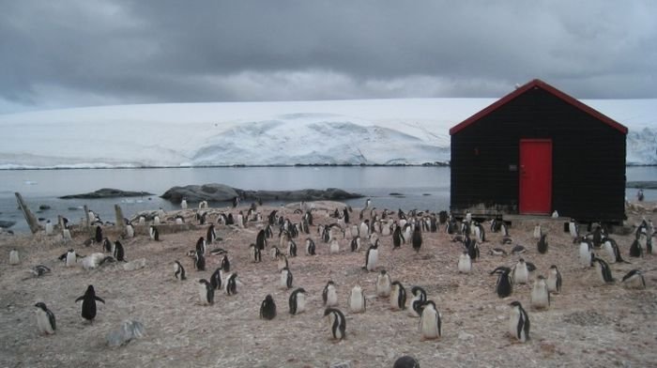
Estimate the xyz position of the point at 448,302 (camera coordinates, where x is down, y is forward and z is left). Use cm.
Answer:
(142, 705, -143)

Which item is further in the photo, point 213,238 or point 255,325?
point 213,238

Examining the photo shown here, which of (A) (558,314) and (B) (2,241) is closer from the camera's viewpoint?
(A) (558,314)

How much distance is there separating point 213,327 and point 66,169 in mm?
64021

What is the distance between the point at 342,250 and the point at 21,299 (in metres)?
5.42

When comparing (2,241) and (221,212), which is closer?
(2,241)

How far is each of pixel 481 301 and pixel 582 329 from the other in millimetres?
1499

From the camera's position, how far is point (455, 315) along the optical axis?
6414 mm

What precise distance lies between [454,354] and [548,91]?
375 inches

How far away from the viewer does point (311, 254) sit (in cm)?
1070

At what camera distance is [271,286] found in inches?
334

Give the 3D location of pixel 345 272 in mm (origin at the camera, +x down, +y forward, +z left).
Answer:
(1366, 9078, -267)

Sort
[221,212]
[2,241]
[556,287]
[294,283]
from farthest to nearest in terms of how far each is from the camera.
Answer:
[221,212], [2,241], [294,283], [556,287]

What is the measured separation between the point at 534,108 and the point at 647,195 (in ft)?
70.5

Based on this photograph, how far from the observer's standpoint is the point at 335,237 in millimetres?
11828

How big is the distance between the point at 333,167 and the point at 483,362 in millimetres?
60773

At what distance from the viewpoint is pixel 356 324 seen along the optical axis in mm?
6320

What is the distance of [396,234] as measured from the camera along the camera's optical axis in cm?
1086

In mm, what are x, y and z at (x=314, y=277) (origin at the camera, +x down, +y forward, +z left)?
(1408, 8891, 205)

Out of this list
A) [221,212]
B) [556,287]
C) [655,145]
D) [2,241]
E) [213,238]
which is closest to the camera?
[556,287]

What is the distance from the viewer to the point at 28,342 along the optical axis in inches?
255

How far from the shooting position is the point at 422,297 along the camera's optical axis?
6730 mm

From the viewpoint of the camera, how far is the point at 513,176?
533 inches
